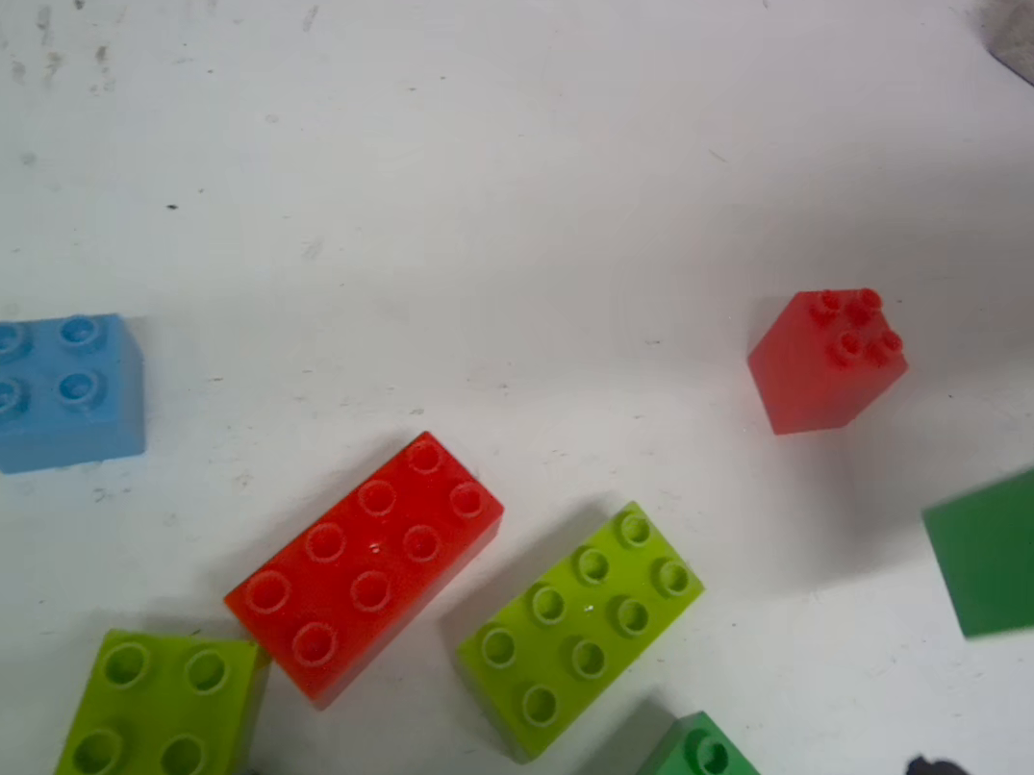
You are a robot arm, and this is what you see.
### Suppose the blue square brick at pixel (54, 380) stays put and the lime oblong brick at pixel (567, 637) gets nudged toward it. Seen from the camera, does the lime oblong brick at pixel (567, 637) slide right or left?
Left.

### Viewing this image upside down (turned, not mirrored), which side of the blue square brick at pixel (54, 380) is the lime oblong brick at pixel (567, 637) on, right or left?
Left.

